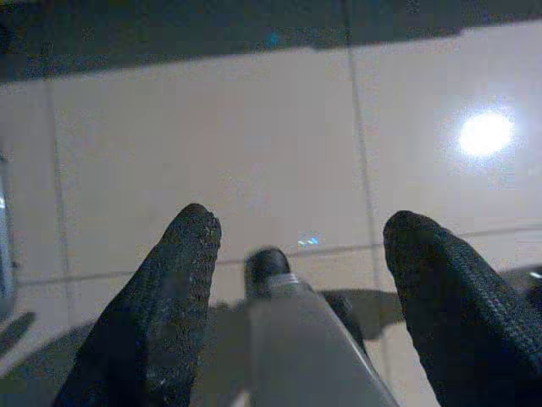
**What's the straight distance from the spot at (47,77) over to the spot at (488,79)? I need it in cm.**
about 81.4 centimeters

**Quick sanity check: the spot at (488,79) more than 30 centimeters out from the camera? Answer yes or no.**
yes

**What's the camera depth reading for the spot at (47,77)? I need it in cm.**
about 63.4 centimeters

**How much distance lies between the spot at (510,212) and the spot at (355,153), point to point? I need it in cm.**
about 29.7 centimeters

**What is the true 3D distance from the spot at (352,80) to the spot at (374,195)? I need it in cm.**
about 21.5 centimeters

